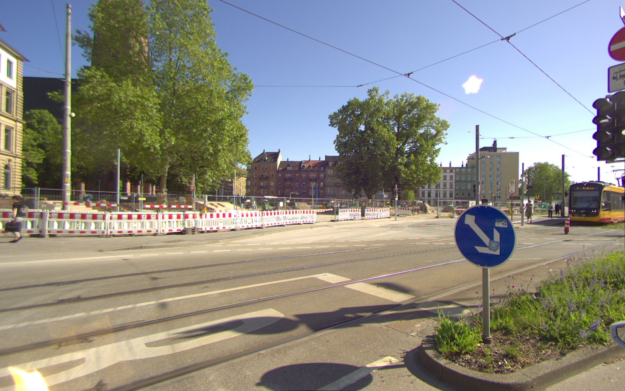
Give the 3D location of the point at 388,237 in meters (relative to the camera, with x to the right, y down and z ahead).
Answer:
(3.06, 1.60, 13.38)

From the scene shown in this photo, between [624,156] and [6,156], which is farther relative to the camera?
[6,156]

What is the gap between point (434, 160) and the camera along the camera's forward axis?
56.3 meters

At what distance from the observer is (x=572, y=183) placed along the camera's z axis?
26.6 m

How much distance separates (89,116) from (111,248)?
764 inches

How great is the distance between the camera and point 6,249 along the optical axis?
9.64 metres

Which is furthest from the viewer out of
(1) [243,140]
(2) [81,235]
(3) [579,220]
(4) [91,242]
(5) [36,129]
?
(5) [36,129]

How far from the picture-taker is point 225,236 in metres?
13.4

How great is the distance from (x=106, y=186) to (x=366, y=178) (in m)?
65.9

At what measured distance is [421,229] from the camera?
57.5ft

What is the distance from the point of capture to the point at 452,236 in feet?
11.0

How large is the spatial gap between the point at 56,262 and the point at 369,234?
11332 millimetres

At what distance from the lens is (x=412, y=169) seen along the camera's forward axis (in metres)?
53.1

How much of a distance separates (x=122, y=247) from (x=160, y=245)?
1.15 meters

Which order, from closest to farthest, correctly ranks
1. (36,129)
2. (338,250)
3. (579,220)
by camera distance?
(338,250) → (579,220) → (36,129)

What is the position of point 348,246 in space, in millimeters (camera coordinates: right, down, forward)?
(1108, 1551, 10649)

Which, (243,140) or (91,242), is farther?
(243,140)

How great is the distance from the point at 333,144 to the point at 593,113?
56.4m

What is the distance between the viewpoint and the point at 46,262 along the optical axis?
765 cm

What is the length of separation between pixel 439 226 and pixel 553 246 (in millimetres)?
8478

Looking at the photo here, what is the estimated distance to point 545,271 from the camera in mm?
6911

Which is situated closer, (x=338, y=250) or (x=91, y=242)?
(x=338, y=250)

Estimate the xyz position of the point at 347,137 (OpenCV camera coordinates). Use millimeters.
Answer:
(5579, -9886, 54718)
